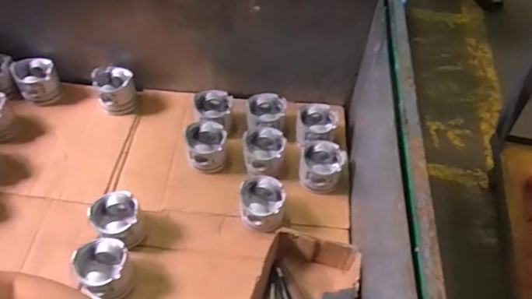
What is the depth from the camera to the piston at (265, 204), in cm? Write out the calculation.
Opposite edges: (262, 175), (262, 232)
True span parallel to the image plane ~ 12.2 cm
Span in pixels = 232 - 175 = 57 px
Focal length ~ 440 px
Distance = focal length * true span / span in pixels = 440 * 12.2 / 57 = 94.2 cm
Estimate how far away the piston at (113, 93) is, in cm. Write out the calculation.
Opposite edges: (113, 66), (113, 115)
True span parallel to the image plane ~ 12.2 cm
Span in pixels = 115 - 66 = 49 px
Distance = focal length * true span / span in pixels = 440 * 12.2 / 49 = 109.6 cm
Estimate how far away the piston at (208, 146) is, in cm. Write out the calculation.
Opposite edges: (206, 120), (206, 173)
True span parallel to the image plane ~ 12.5 cm
Span in pixels = 173 - 120 = 53 px
Distance = focal length * true span / span in pixels = 440 * 12.5 / 53 = 103.8 cm
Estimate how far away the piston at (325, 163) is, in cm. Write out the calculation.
Opposite edges: (322, 140), (322, 193)
True span parallel to the image plane ~ 12.2 cm
Span in pixels = 193 - 140 = 53 px
Distance = focal length * true span / span in pixels = 440 * 12.2 / 53 = 101.3 cm
